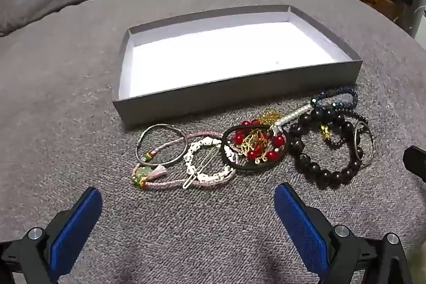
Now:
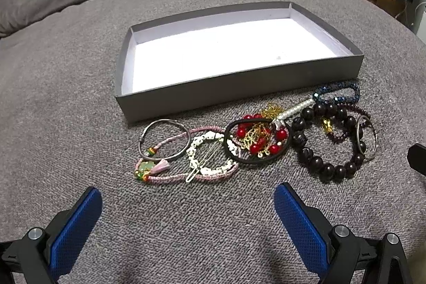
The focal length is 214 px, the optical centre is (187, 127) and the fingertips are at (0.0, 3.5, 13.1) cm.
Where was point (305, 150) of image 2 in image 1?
[302, 156]
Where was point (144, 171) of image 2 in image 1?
[141, 176]
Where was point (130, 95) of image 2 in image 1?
[127, 100]
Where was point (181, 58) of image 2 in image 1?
[180, 63]
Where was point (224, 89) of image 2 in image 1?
[221, 94]
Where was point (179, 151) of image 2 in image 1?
[176, 157]
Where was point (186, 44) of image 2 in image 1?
[186, 49]
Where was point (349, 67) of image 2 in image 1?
[348, 72]
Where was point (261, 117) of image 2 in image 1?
[259, 123]
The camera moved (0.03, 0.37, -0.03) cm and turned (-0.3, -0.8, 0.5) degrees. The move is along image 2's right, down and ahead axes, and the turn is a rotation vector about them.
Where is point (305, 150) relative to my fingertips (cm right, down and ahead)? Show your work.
In image 1: (302, 156)
Lens distortion: too large to triangulate
Depth by eye: about 16.8 cm
Right of the camera: about 10.4 cm
Down from the camera: about 2.0 cm
From the fingertips = (right, down, depth) - fingertips = (10.4, 2.0, 16.8) - (0.0, 3.5, 13.1) = (10.4, -1.5, 3.7) cm
Between the fingers? no
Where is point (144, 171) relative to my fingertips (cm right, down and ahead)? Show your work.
In image 1: (141, 176)
Lens distortion: small
With the camera's turn undone = (141, 176) rotated by (0.3, 0.8, -0.5) degrees = (145, 175)
Disparity in y = 175 - 171 = 4 px, too small to triangulate
Depth by eye: about 17.1 cm
Right of the camera: about -3.6 cm
Down from the camera: about 3.6 cm
From the fingertips = (right, down, depth) - fingertips = (-3.6, 3.6, 17.1) - (0.0, 3.5, 13.1) = (-3.6, 0.1, 4.0) cm
Between the fingers? no
